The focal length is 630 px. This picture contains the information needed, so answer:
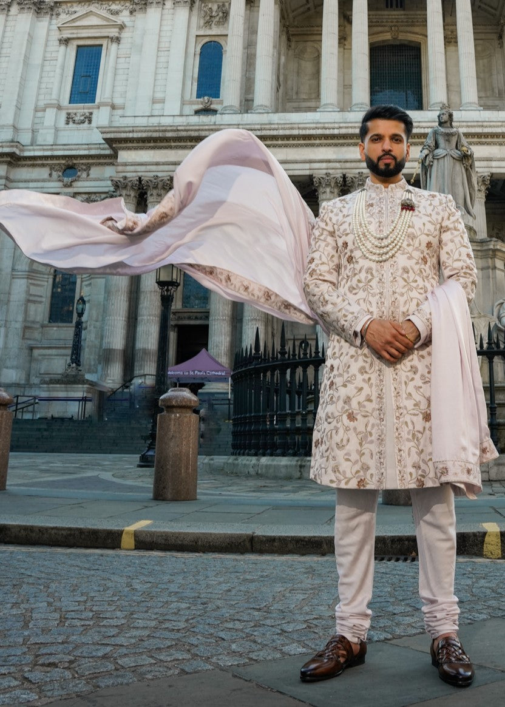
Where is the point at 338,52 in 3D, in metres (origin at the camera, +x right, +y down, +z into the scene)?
(4.92, -17.24, 36.09)

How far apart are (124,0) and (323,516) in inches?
1512

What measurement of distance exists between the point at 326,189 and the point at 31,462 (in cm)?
1932

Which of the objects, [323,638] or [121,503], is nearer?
[323,638]

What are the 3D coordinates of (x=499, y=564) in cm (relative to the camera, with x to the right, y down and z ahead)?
(171, 146, 436)

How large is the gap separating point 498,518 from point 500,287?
9.42 metres

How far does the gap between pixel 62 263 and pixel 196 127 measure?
1073 inches

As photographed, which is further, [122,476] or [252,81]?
[252,81]

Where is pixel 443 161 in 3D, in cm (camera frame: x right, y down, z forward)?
(332, -334, 1093)

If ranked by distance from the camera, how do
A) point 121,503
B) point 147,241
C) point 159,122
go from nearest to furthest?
1. point 147,241
2. point 121,503
3. point 159,122

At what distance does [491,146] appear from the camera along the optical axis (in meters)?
28.0

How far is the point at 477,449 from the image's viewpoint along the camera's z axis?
7.79 ft

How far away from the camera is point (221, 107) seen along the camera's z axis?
32.3 meters

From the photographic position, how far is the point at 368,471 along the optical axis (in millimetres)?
2422

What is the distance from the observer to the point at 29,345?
32875 millimetres

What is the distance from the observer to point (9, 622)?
2914 millimetres

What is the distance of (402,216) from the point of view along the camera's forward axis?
268cm

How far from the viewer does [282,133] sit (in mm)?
28688

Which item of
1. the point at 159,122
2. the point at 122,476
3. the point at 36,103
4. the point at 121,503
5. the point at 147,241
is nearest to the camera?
the point at 147,241

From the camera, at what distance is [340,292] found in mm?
2670

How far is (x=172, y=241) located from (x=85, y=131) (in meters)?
34.1

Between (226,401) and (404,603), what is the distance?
21.7 metres
